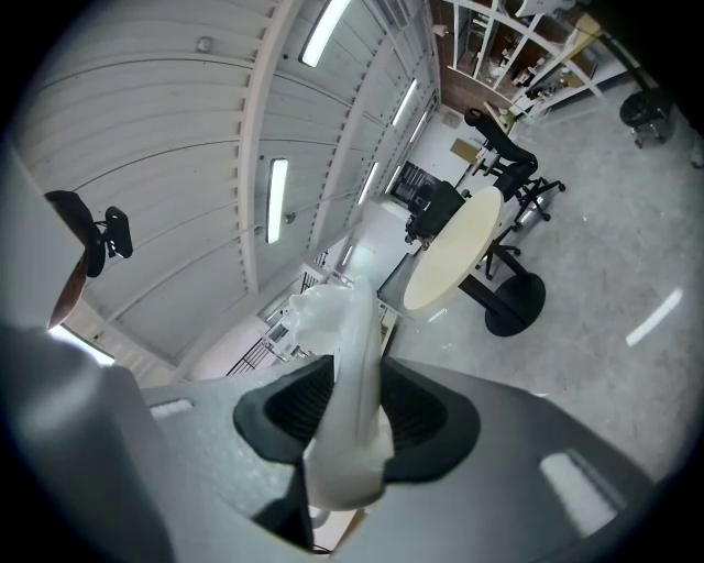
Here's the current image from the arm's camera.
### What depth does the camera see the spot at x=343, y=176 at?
10.1ft.

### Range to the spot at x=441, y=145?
14.3ft.

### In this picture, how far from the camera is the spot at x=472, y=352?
3.3ft.

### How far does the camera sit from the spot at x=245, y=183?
4.1ft.

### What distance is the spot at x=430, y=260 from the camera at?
3.6ft.

